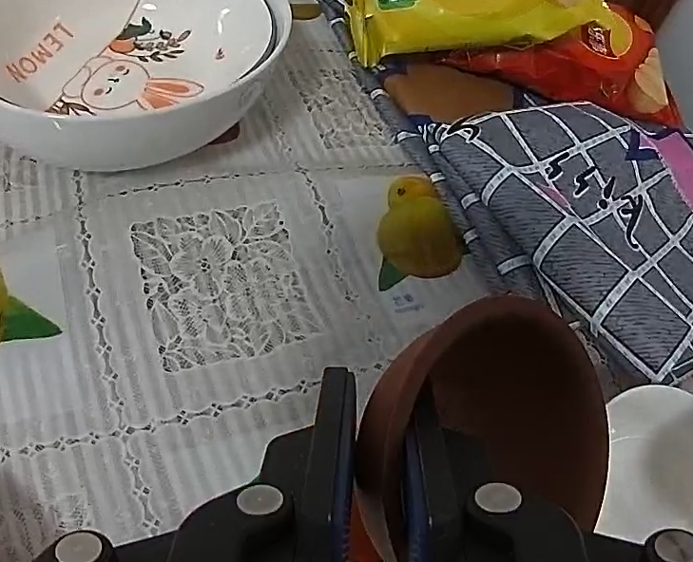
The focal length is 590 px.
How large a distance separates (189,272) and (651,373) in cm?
22.0

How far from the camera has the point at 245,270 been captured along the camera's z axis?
0.281 metres

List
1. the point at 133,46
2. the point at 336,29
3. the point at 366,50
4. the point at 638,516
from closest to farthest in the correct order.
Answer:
1. the point at 638,516
2. the point at 133,46
3. the point at 366,50
4. the point at 336,29

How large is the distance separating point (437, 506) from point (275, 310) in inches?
7.95

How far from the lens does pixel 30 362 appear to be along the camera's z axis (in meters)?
0.226

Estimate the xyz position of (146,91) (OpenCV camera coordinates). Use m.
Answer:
(-0.116, -0.108, 0.312)

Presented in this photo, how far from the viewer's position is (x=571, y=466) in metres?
0.135

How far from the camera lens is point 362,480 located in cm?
10.8

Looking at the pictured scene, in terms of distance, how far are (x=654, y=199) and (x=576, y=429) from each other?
0.277 meters

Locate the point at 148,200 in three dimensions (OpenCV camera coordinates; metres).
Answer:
(-0.100, -0.039, 0.283)

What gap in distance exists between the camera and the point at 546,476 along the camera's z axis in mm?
136

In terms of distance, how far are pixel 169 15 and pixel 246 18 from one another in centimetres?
6.2

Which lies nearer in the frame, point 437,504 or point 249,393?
point 437,504

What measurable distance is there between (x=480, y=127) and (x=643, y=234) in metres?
0.127

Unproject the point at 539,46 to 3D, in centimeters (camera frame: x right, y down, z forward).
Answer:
(14.2, -17.2, 39.0)

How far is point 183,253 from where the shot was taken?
0.898 feet

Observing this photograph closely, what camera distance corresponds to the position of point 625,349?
252 millimetres

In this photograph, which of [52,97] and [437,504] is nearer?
[437,504]

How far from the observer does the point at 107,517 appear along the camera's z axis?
203 mm

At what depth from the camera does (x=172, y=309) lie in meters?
0.260

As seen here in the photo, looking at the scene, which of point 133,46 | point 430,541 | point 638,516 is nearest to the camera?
point 430,541

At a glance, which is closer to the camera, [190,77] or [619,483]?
[619,483]

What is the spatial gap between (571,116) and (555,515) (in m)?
0.331
